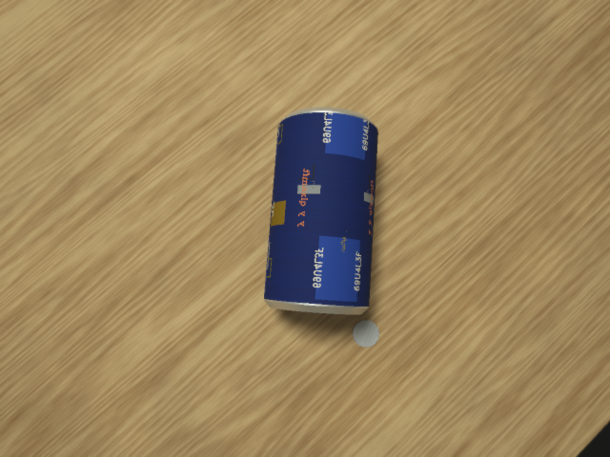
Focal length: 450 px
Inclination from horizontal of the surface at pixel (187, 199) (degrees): 0
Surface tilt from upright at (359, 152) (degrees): 56
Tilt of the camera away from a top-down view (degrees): 8
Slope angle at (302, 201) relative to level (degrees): 25
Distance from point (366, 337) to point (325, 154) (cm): 13.3
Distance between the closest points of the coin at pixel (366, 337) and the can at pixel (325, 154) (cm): 1.7
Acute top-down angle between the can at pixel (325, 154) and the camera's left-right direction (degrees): 86
